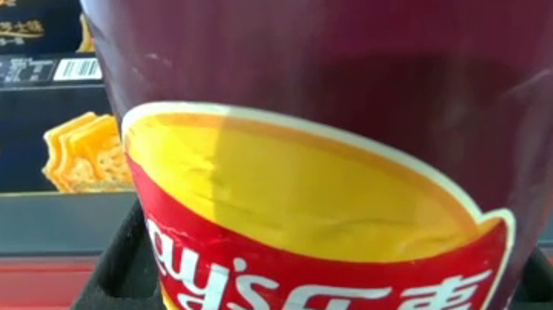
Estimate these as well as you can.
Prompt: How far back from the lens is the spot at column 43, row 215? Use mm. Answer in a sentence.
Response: Along the camera's viewing axis, the spot at column 43, row 215 is 363mm out.

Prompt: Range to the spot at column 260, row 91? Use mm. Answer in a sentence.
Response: In this image, the depth of the spot at column 260, row 91 is roughly 46mm.

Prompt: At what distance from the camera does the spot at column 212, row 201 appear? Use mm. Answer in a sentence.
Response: The z-distance from the camera to the spot at column 212, row 201 is 55mm.

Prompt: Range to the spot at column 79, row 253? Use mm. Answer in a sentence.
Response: Along the camera's viewing axis, the spot at column 79, row 253 is 344mm out.

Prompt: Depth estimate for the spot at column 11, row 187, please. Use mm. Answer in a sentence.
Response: Relative to the camera, the spot at column 11, row 187 sits at a depth of 368mm.

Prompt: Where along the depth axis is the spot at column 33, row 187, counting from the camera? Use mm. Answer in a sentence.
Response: The camera depth at the spot at column 33, row 187 is 368mm.

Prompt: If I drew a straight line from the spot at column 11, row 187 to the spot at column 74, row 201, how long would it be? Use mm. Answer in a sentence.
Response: The spot at column 11, row 187 and the spot at column 74, row 201 are 47mm apart.

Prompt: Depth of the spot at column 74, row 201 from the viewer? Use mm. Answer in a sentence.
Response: The range from the camera to the spot at column 74, row 201 is 371mm.

